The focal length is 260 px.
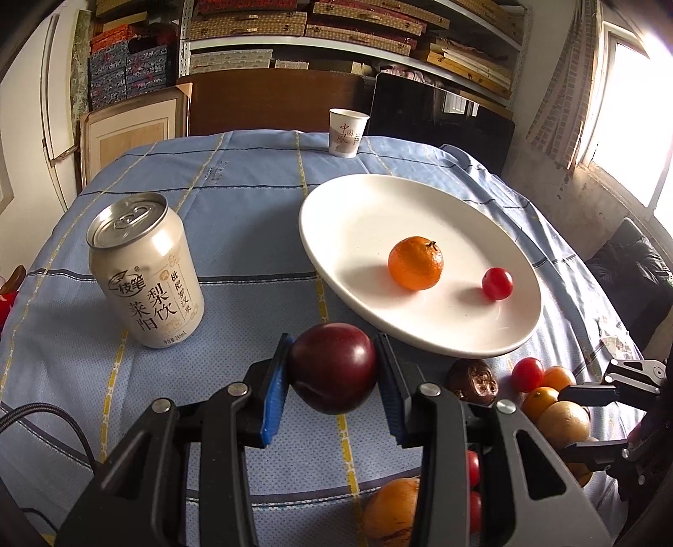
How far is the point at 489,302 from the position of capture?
0.22m

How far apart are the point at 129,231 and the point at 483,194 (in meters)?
0.54

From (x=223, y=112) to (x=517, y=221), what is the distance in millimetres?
1212

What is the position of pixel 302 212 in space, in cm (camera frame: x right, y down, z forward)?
(-2.6, -5.5, 21.4)

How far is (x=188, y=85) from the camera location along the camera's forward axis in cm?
77.9

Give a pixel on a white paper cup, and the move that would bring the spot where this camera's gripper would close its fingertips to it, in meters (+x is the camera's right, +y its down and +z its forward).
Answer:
(347, 133), offset (0.026, -0.288, 0.273)

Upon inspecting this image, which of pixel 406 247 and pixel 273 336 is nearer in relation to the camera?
pixel 273 336

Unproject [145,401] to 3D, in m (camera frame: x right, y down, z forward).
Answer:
(-0.121, 0.080, 0.120)

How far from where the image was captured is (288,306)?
195 millimetres

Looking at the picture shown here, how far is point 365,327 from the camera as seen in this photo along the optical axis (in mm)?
190

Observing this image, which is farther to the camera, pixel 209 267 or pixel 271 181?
pixel 271 181

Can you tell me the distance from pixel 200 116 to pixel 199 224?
1.07 metres

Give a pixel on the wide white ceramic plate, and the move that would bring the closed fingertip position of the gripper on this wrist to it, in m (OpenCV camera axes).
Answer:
(345,211), offset (0.014, -0.107, 0.142)

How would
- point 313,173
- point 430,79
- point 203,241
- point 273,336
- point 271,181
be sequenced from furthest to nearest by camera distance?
point 430,79 > point 313,173 > point 271,181 > point 203,241 > point 273,336

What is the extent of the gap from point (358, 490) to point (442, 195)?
0.34 meters

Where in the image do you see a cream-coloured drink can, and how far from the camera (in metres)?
(145, 269), 0.105 metres

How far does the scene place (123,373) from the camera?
0.13 meters

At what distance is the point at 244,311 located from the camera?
0.18 m

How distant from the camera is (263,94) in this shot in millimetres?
943

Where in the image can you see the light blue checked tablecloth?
[236,236]

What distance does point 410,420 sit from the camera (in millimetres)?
70
